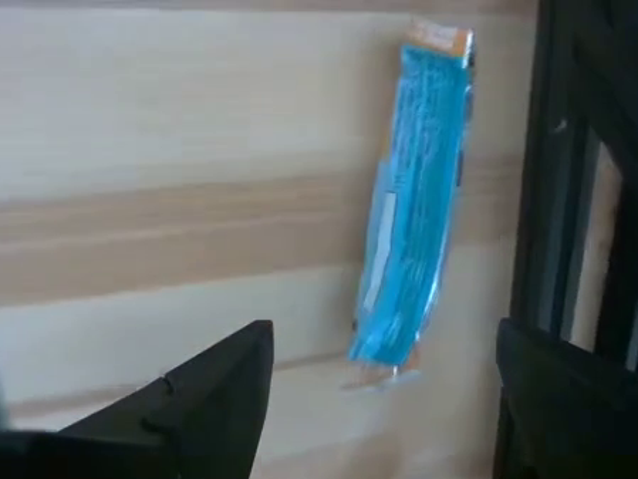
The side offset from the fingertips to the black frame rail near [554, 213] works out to 0.08 m to the right.
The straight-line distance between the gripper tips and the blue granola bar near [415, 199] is 0.07 m.
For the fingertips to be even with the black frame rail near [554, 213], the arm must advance 0.09 m.
